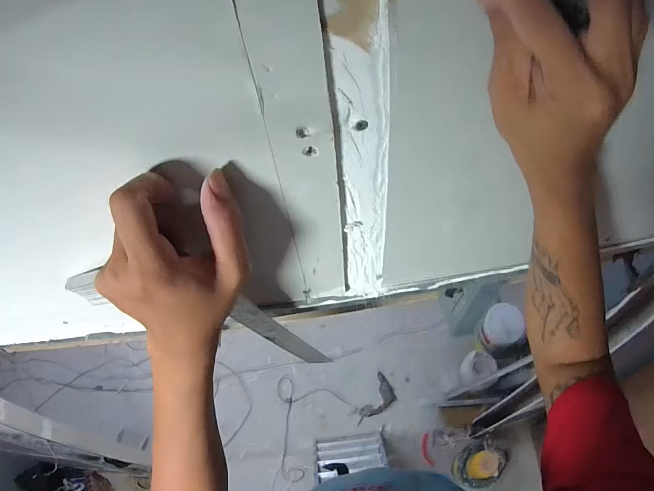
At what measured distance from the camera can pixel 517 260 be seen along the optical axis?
35.9 centimetres

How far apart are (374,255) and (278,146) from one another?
14.6cm

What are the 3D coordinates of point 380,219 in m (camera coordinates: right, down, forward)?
(0.041, -0.020, 0.295)

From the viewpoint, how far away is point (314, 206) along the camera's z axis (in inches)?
10.43

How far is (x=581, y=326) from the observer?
0.892 feet

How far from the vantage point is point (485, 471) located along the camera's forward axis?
156.9cm

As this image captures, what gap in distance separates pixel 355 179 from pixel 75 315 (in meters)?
0.34

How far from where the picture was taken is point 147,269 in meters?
0.19

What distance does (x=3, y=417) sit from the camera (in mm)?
841

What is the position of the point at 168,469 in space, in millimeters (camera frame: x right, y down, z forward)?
(-142, 206, 289)

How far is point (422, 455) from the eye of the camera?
86.50 inches

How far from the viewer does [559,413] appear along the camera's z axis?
272 mm

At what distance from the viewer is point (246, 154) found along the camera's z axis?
0.22m

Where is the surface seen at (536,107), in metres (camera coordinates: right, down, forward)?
(0.101, -0.066, 0.156)
